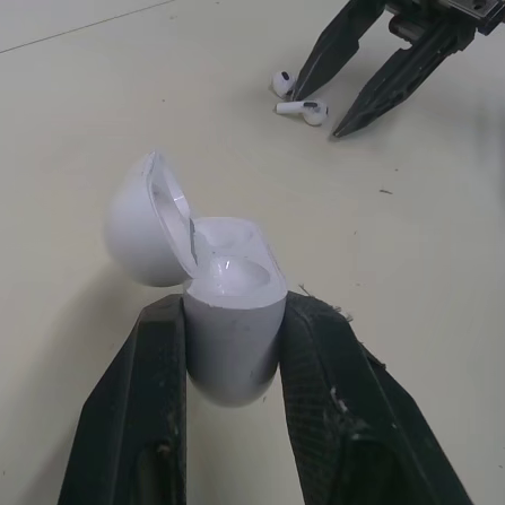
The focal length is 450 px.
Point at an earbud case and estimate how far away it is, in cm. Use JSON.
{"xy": [221, 260], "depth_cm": 9.3}
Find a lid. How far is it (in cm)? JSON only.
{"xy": [148, 225], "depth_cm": 8.7}
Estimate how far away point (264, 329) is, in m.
0.082
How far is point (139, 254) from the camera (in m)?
0.091
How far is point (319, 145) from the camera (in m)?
0.259
